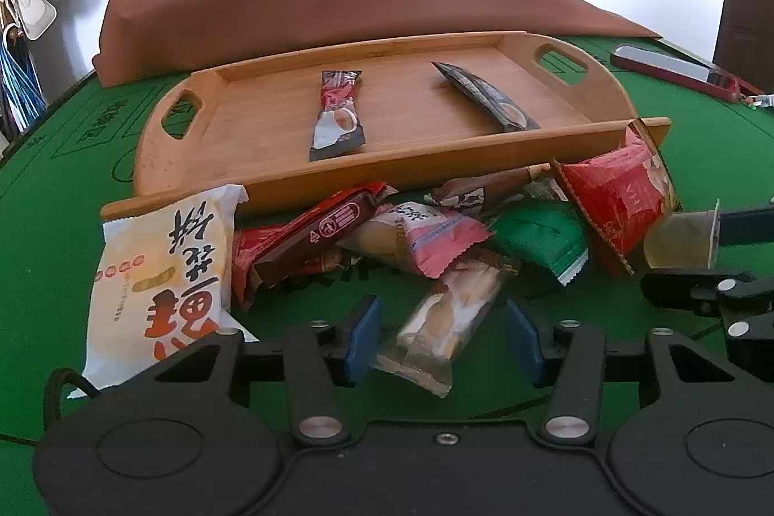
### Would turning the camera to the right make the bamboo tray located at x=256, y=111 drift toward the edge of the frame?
Yes.

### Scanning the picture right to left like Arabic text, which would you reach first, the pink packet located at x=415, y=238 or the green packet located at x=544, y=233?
The green packet.

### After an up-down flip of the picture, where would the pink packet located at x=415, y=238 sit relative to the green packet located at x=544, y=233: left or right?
Left.

